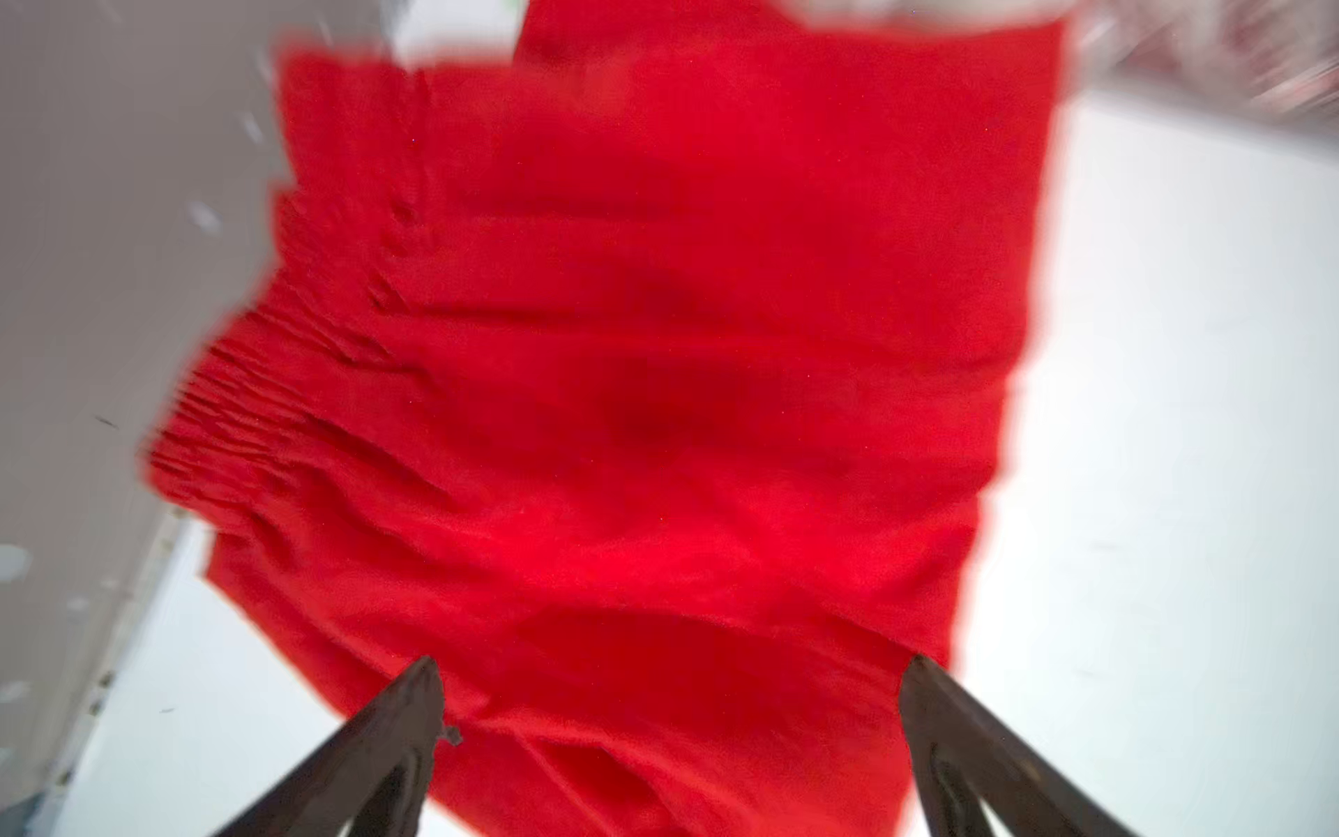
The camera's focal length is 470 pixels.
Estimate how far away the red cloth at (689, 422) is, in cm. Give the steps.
True span ~ 27.1 cm
Opposite edges: (190, 381), (996, 448)
Span in pixels = sqrt((996 - 190)**2 + (448 - 381)**2) = 809 px
Depth = focal length * true span / span in pixels = 470 * 27.1 / 809 = 15.7 cm
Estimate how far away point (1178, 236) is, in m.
0.198
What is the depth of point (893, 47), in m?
0.165
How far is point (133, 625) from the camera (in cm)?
20.2
